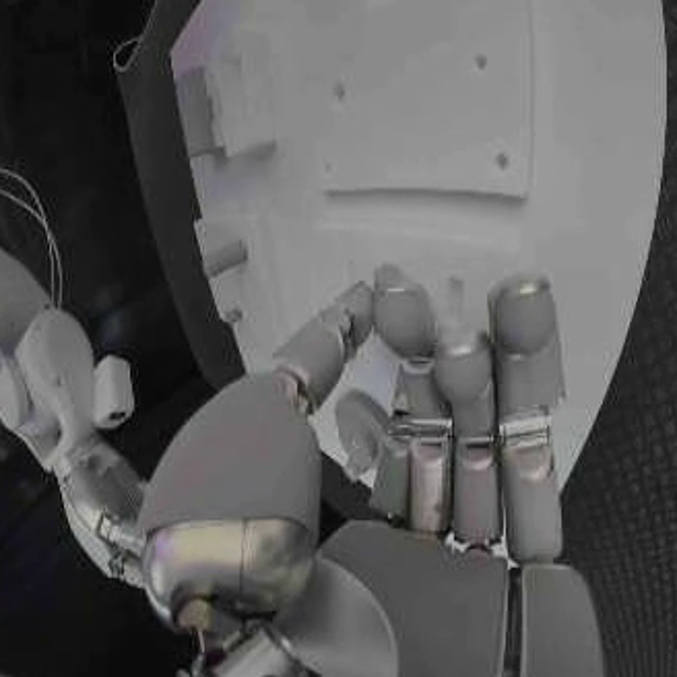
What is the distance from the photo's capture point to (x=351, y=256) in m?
0.155

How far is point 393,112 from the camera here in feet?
0.349

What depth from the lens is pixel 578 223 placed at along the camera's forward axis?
78mm

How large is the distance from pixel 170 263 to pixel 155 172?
165 mm

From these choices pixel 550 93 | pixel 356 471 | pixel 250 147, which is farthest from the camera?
pixel 356 471

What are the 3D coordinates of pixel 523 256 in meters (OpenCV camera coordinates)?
(0.076, -0.029, 0.099)

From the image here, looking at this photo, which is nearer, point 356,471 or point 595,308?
point 595,308

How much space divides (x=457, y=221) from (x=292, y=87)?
11.5 cm

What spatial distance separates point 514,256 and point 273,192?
164 millimetres

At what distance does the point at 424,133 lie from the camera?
0.101 m

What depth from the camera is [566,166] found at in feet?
0.242

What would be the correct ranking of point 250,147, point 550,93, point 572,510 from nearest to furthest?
point 550,93
point 572,510
point 250,147

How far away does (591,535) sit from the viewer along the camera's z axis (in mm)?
110

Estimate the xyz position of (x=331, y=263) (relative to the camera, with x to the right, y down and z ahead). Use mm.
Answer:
(-5, -38, 171)

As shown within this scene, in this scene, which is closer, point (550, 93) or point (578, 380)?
point (550, 93)

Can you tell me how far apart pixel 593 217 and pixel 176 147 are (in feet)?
1.360

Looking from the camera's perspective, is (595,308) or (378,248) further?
(378,248)

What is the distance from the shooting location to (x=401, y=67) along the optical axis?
0.312ft

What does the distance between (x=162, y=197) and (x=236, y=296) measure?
28.4 centimetres

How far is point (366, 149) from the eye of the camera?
0.123 metres

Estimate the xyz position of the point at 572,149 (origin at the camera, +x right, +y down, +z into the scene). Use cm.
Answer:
(8.3, -5.8, 7.0)

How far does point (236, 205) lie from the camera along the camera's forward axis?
23.5 centimetres

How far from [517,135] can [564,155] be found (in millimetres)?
20
